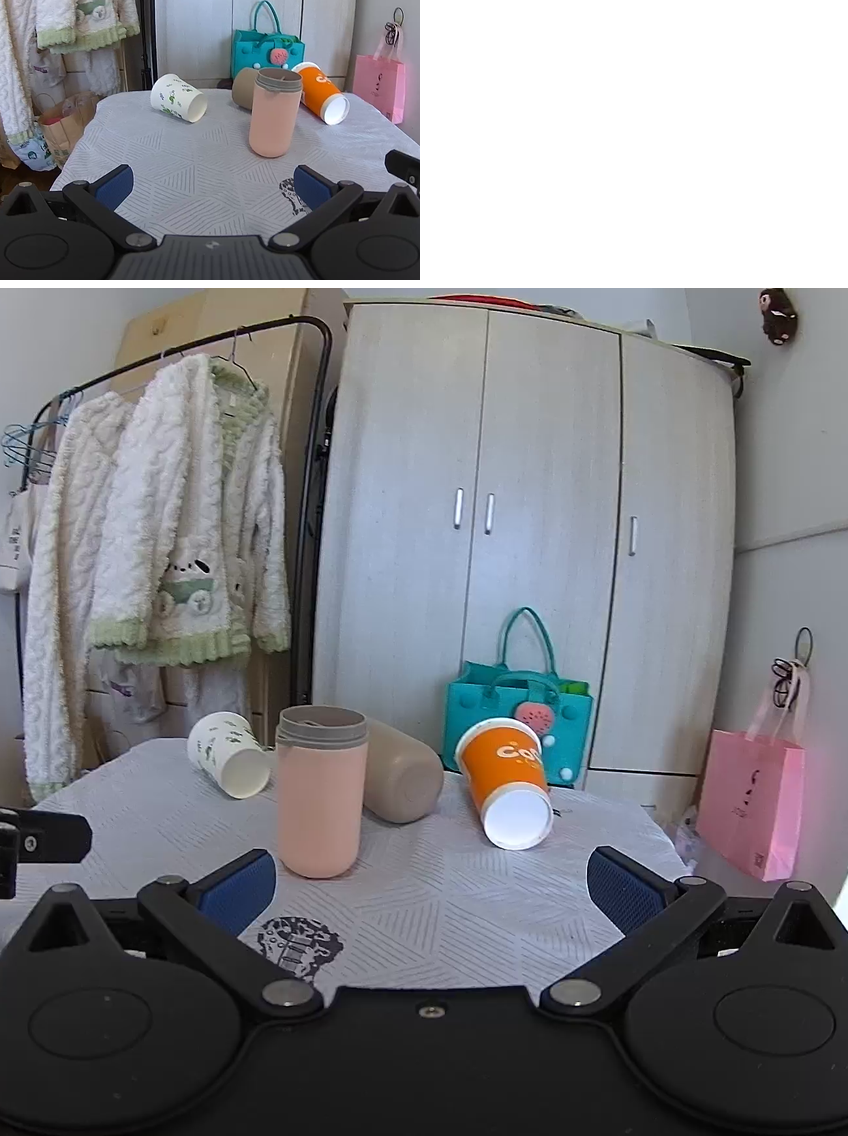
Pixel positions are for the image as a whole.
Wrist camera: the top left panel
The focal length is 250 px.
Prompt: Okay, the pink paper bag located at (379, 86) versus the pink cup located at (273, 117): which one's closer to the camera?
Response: the pink cup

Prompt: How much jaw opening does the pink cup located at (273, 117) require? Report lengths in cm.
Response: 6.0 centimeters

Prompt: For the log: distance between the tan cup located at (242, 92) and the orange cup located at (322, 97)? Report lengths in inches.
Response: 5.8 inches

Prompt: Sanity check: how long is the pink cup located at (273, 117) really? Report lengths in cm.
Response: 12.4 centimeters

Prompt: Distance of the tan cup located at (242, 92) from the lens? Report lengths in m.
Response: 0.448 meters

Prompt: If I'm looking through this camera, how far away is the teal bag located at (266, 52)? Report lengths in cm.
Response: 95.2 centimeters

